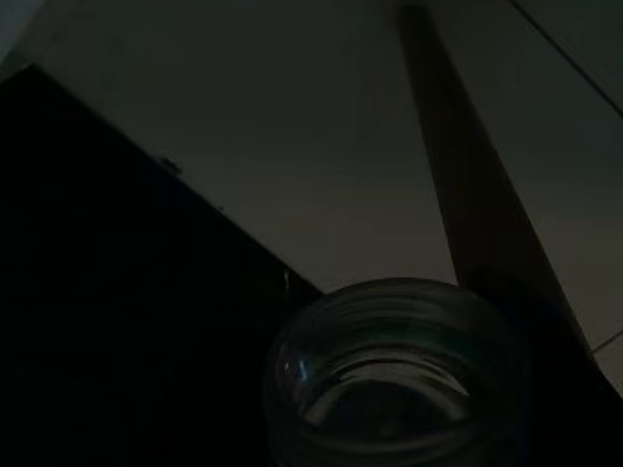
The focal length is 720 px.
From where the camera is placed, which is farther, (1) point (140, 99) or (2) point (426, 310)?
(1) point (140, 99)

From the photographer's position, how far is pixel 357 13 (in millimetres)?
572

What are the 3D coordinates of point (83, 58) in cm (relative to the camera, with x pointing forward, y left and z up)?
(61.9, 19.4, 15.1)

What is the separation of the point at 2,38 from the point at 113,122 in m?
0.120

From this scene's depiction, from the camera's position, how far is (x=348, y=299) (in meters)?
0.093

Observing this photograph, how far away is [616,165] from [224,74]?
0.338 metres

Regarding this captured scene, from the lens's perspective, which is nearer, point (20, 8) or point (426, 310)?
point (426, 310)

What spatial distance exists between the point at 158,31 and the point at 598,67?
0.357 metres

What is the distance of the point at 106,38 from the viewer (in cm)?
60.9

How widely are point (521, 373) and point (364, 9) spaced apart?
1.729 feet

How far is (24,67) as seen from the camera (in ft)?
2.065

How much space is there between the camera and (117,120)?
2.126 feet

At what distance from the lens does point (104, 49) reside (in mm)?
614

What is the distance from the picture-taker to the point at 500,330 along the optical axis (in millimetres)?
85

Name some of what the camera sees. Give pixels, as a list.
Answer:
- clear glass jar [392,439]

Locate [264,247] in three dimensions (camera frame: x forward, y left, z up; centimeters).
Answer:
(72.9, 4.6, -1.2)

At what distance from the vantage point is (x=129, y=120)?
2.124ft
